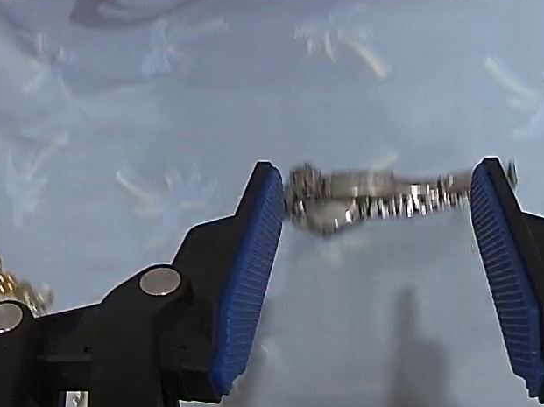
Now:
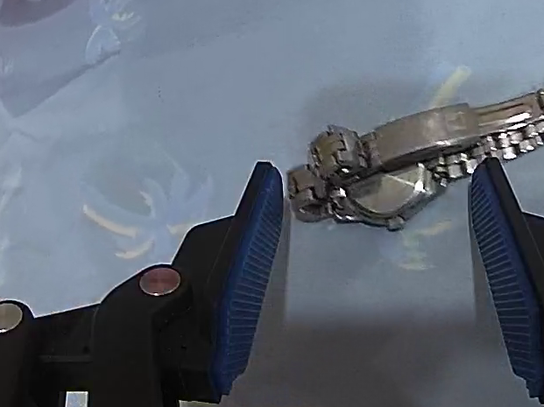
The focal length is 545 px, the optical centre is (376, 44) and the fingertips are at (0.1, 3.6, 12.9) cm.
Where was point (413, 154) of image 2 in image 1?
[351, 195]
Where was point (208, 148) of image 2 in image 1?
[215, 160]
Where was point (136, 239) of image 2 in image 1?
[154, 203]
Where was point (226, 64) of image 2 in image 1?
[245, 108]
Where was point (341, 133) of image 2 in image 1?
[311, 169]
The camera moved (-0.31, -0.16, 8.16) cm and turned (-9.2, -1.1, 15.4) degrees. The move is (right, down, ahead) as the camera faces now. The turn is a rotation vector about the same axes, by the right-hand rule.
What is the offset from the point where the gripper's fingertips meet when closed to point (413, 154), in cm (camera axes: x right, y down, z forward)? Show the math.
Match in image 1: (351, 195)
Lens distortion: too large to triangulate
Depth ≈ 12.8 cm
Right of the camera = (x − centre x) × depth / focal length = (413 − 376) × 12.8 / 545 = 0.9 cm
Down from the camera = (y − centre y) × depth / focal length = (154 − 44) × 12.8 / 545 = 2.6 cm
Offset = (right, down, depth) − fingertips = (0.9, 2.6, 12.8) − (0.1, 3.6, 12.9) = (0.8, -1.0, -0.1) cm
Is that point where the fingertips would close? maybe
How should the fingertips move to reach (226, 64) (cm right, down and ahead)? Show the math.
Match in image 1: (245, 108)
Lens distortion: small
Without the rotation = (245, 108) rotated by (9.2, 1.1, -15.4) degrees = (267, 52)
Shift in x = 267 − 226 = 41 px
Pixels from centre = 267 − 376 = -109 px
Depth = (focal length × move right − pixels from centre × move ahead) / shift = (545 × (-0.31) − (-109) × 8.16) / 41 = (-168.95 − (-889.44)) / 41 = 720.49 / 41 = 17.6 cm
Right of the camera ≈ -5.0 cm
Down from the camera ≈ 0.7 cm
Offset = (right, down, depth) − fingertips = (-5.0, 0.7, 17.6) − (0.1, 3.6, 12.9) = (-5.1, -2.9, 4.7) cm
Is that point where the fingertips would close? no
